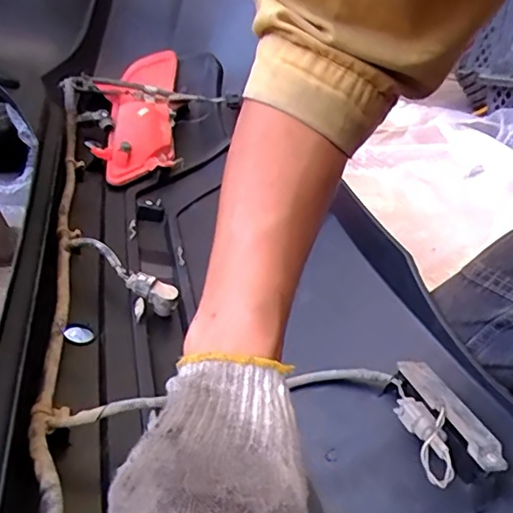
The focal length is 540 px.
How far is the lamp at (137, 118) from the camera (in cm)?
83.8
